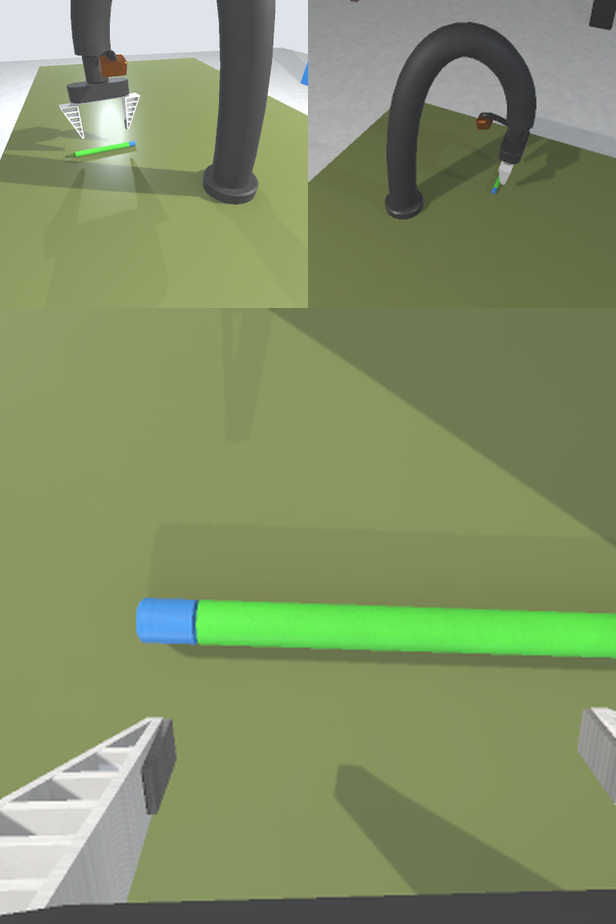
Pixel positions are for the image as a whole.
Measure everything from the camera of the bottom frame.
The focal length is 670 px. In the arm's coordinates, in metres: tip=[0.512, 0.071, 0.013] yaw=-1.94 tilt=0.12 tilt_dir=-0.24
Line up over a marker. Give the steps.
Marker: at (411, 628)
Going straight down, the gripper lands at: (369, 685)
Gap right in the picture ≈ 0.009 m
Gap up in the picture ≈ 0.018 m
Picture right, in the arm's axes = (cos(yaw), sin(yaw)) = (cos(-1.94), sin(-1.94)) = (-0.361, -0.933)
Picture up, in the arm's axes = (-sin(yaw), cos(yaw)) = (0.933, -0.361)
Move = gap right · picture right + gap up · picture up = 0.009 · (-0.361, -0.933) + 0.018 · (0.933, -0.361) = (0.014, -0.015) m
New position = tip + move = (0.512, 0.071) + (0.014, -0.015) = (0.526, 0.056) m
Distance to move = √(0.014² + (-0.015)²) = 0.021 m
Lined up to begin with (within 0.02 m)? 0.021 ≥ 0.02, so no
